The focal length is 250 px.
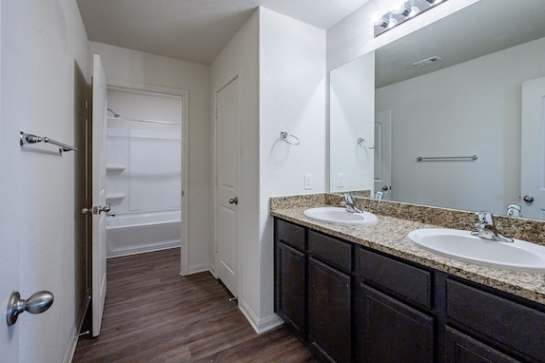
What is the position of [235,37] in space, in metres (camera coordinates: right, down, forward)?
(-0.33, -1.29, 2.23)

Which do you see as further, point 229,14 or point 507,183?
point 229,14

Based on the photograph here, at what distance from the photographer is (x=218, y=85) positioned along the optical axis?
103 inches

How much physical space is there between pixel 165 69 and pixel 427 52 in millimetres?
2411

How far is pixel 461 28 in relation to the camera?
1341mm

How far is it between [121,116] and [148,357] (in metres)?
3.35

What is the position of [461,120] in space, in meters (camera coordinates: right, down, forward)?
(1.05, -0.34, 1.36)

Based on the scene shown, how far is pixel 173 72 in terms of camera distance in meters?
2.70

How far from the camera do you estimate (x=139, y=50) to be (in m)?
2.52

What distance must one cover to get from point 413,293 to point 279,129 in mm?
1340

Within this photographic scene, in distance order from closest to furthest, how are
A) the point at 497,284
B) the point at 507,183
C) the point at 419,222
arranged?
1. the point at 497,284
2. the point at 507,183
3. the point at 419,222

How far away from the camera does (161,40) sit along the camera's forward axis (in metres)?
2.31

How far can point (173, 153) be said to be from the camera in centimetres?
412

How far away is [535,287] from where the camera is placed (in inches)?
27.2

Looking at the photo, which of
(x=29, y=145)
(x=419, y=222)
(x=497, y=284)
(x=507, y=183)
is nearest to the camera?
(x=497, y=284)

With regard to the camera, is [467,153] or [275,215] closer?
[467,153]

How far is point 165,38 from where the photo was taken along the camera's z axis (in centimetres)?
228

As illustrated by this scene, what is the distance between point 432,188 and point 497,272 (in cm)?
78

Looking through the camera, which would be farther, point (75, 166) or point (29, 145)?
point (75, 166)

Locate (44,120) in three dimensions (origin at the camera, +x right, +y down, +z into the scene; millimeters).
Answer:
(-1045, -282, 1164)

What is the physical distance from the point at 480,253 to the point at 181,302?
2191mm

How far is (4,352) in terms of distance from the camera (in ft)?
1.61

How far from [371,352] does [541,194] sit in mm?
1044
